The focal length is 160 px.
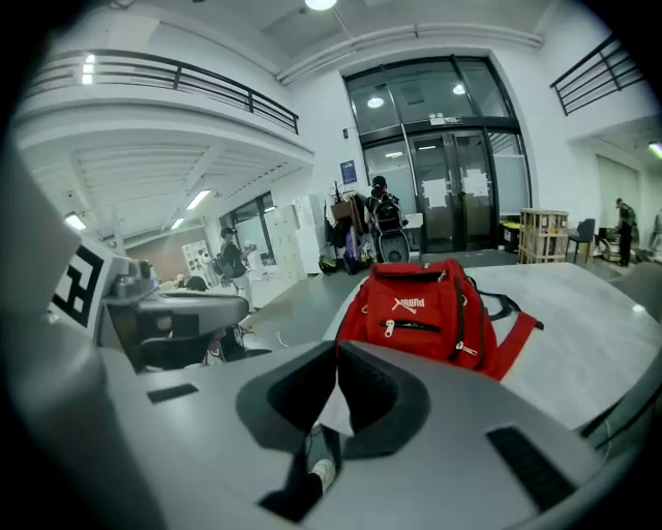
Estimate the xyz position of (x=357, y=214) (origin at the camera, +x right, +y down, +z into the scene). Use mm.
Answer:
(414, -873, 2680)

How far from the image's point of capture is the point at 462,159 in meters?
2.134

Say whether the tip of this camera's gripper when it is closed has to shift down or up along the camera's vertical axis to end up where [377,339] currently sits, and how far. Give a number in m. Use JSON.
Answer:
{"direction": "down", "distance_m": 0.109}

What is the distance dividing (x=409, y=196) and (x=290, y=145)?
2.437 m

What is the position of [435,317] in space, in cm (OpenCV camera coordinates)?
(22.8, 11.9, 30.4)

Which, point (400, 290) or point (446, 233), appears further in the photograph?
point (446, 233)

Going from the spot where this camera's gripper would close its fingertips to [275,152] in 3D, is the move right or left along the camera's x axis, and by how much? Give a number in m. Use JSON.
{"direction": "left", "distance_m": 0.948}

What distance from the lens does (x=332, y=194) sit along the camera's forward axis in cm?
283.9

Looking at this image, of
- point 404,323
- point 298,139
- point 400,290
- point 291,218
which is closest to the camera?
point 404,323

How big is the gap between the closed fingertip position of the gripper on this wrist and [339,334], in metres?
0.300

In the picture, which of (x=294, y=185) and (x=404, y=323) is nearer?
(x=404, y=323)

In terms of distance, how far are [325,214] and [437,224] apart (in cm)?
224.9

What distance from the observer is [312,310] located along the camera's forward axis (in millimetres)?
1993

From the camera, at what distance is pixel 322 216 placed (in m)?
3.276

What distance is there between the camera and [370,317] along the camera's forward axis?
14.48 inches

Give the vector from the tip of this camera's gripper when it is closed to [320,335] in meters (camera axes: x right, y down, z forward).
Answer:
(-0.129, 0.654, 1.352)

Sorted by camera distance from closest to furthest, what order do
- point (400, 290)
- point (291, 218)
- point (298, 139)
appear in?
point (400, 290) < point (298, 139) < point (291, 218)

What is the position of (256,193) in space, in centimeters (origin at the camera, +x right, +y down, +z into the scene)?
(-221.3, -202.0, 395.6)

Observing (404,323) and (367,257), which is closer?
(404,323)

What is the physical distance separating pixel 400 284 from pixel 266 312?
7.520 ft

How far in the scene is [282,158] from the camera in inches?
97.50

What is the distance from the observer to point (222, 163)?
7.461ft

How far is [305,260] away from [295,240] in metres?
0.486

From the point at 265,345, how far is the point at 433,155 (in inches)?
158.71

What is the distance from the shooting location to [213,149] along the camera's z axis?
1609 mm

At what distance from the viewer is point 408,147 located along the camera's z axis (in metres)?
2.459

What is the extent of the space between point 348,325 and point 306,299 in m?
2.028
